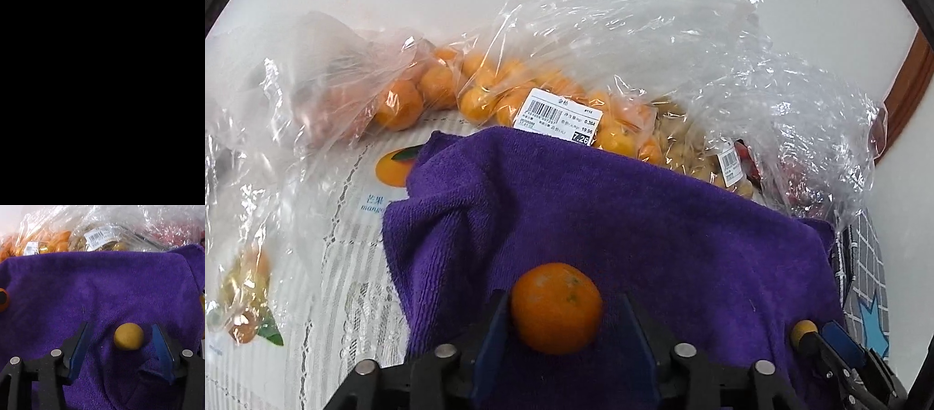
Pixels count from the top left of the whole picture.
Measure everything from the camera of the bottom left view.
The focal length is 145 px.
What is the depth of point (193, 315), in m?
0.117
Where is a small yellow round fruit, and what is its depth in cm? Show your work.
Position in the image: (128, 336)
Edges: (113, 336), (144, 336)
Size in pixels = 144 - 113 = 31 px
Actual size ≈ 2.7 cm
Depth = focal length * actual size / size in pixels = 145 * 2.7 / 31 = 12.6 cm
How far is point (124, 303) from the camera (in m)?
0.168
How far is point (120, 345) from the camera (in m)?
0.122
